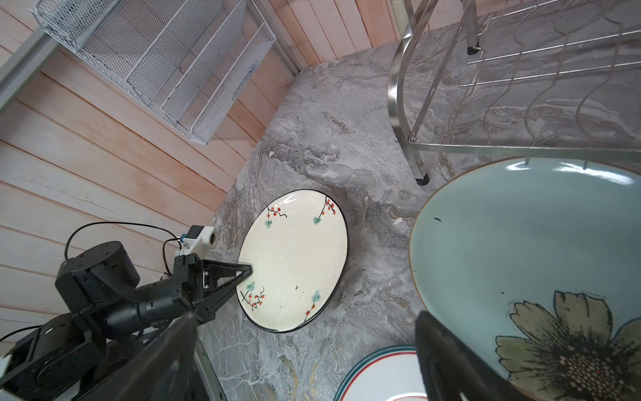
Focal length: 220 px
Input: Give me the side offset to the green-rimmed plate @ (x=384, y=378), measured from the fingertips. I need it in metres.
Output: About 0.08 m right, I think.
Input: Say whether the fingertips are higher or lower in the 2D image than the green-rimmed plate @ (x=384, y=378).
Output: In the 2D image, the fingertips appear higher than the green-rimmed plate @ (x=384, y=378).
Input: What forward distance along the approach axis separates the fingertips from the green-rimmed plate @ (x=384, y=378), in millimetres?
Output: 69 mm from the fingertips.
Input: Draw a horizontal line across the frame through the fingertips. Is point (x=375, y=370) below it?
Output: Yes.
